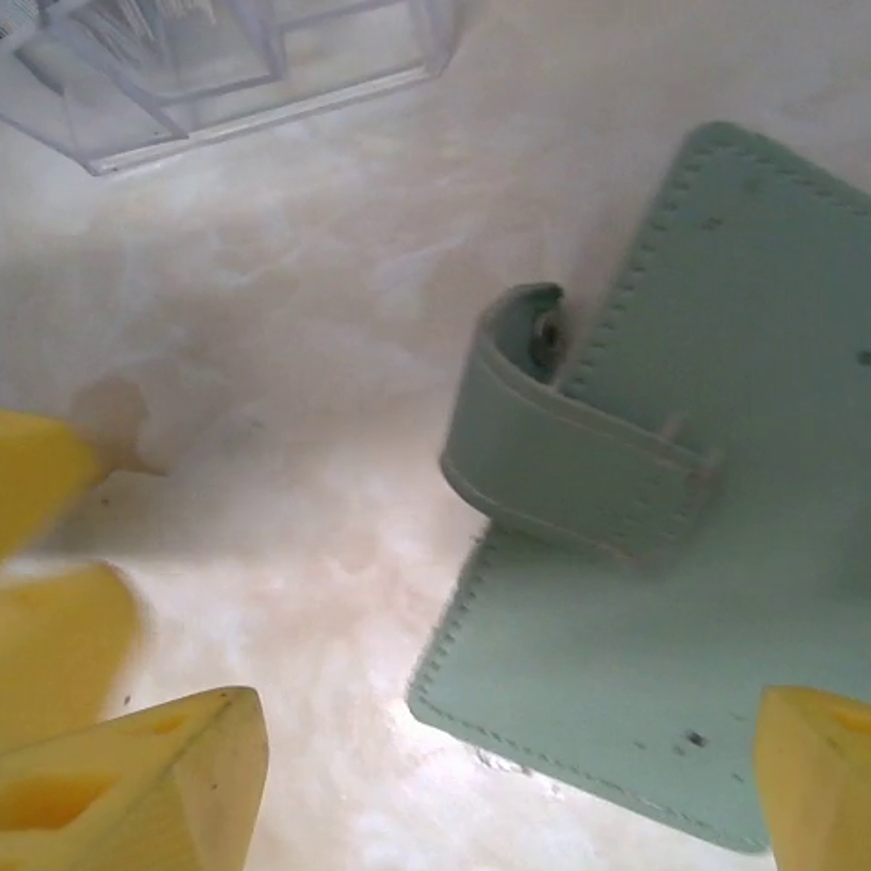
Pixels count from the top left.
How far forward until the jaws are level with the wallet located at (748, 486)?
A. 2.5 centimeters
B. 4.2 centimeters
A. 2.5 centimeters

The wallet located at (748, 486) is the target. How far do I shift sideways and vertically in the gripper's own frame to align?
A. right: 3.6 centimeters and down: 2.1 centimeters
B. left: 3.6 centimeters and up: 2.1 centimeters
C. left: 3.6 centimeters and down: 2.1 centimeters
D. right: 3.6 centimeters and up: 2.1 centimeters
D. right: 3.6 centimeters and up: 2.1 centimeters

